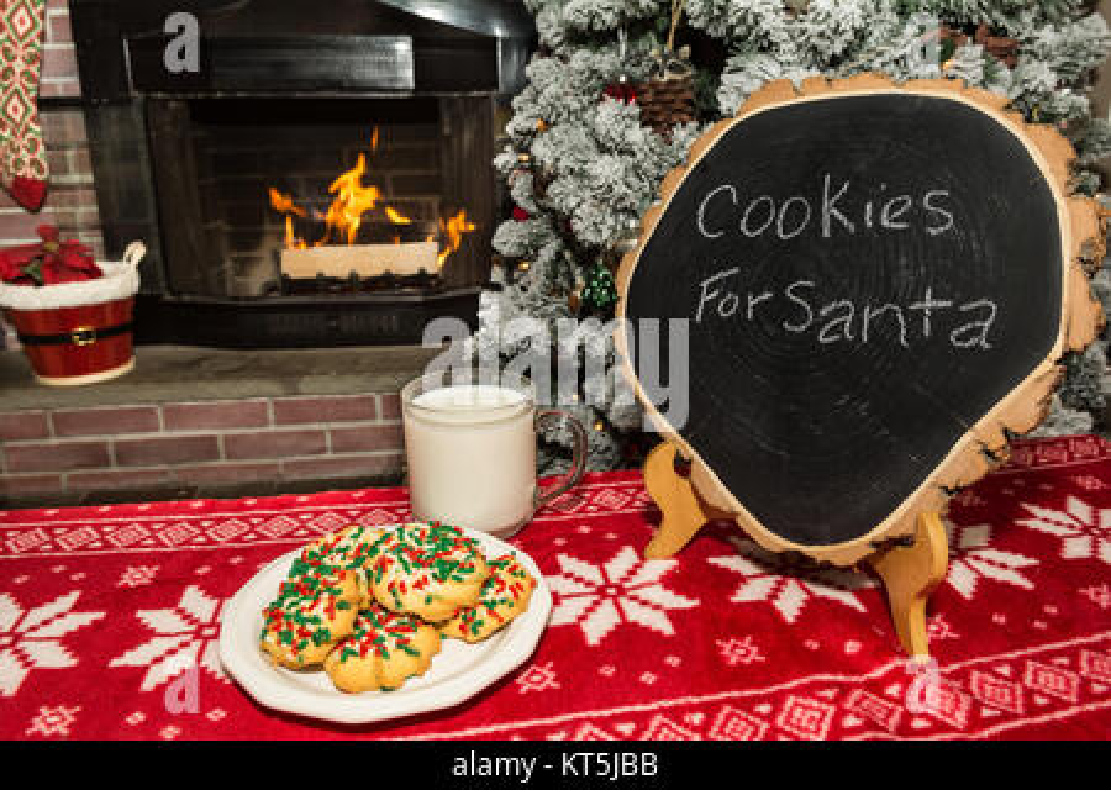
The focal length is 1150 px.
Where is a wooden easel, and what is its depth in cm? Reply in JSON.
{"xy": [887, 561], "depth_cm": 67.9}
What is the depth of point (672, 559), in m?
0.79
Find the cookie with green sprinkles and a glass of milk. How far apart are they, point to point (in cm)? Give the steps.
Cookie with green sprinkles: at (425, 571), depth ≈ 64.4 cm
Glass of milk: at (480, 450), depth ≈ 77.2 cm
Gap in the image plane ≈ 6.5 cm
Depth gap = 77.2 - 64.4 = 12.8 cm
Total distance = √(gap in the image plane² + depth gap²) = √(6.5² + 12.8²) = 14.4 cm
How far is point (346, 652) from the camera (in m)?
0.61
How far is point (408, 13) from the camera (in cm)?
117.6
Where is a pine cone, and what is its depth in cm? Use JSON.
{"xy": [665, 102], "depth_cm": 96.3}
